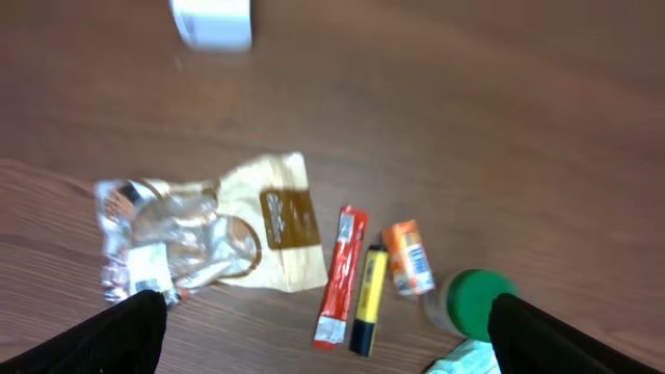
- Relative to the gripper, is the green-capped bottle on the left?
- Nope.
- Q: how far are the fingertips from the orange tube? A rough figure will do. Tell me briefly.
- Around 27 centimeters, I'd say.
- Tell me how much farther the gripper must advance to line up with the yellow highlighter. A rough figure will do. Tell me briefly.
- Around 20 centimeters forward.
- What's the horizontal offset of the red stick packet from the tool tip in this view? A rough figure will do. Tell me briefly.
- Estimate: 1 centimeter right.
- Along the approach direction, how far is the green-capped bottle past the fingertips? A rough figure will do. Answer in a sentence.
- The green-capped bottle is 17 centimeters ahead.
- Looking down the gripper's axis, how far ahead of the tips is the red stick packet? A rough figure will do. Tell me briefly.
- Around 23 centimeters forward.
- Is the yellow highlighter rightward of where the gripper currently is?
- Yep.
